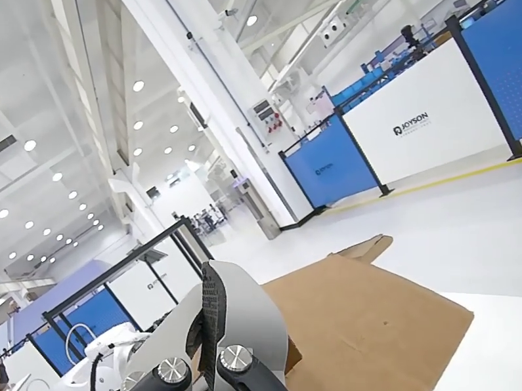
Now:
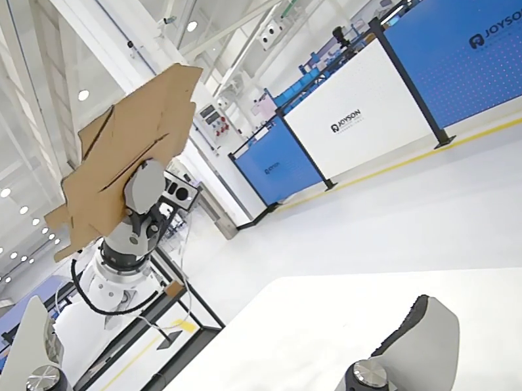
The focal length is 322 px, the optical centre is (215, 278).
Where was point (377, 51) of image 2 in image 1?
[452, 52]
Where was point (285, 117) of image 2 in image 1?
[343, 117]
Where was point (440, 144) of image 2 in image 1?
[514, 155]
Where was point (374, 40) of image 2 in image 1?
[449, 40]
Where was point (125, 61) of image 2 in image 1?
[182, 52]
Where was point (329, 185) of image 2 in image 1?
[385, 192]
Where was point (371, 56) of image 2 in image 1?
[444, 57]
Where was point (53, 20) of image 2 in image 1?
[116, 9]
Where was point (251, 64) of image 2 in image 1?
[309, 61]
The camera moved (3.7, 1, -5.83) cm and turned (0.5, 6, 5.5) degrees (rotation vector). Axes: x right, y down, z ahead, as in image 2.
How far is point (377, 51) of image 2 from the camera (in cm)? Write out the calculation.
In image 1: (452, 52)
Lens distortion: too large to triangulate
Depth by eye ≈ 230.9 cm
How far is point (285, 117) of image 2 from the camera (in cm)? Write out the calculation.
In image 1: (343, 117)
Lens distortion: small
Without the rotation = (343, 117) rotated by (-0.5, -6, -5.5) degrees = (290, 116)
Disparity in x = 290 - 285 = 5 px, too small to triangulate
Depth by eye ≈ 319.5 cm
